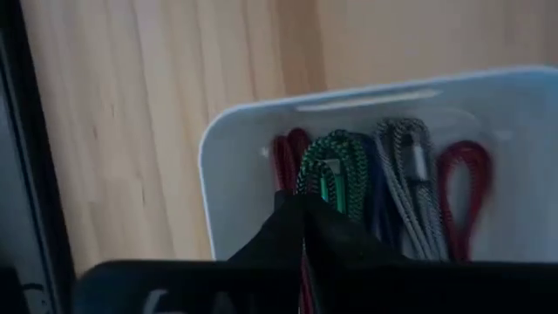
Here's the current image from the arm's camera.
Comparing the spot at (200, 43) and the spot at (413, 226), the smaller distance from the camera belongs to the spot at (413, 226).
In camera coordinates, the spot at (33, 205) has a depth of 11 inches.
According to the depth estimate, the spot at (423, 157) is 6 inches from the camera.
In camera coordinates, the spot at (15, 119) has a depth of 11 inches.
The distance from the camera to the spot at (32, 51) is 11 inches.
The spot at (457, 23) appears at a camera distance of 6 inches.
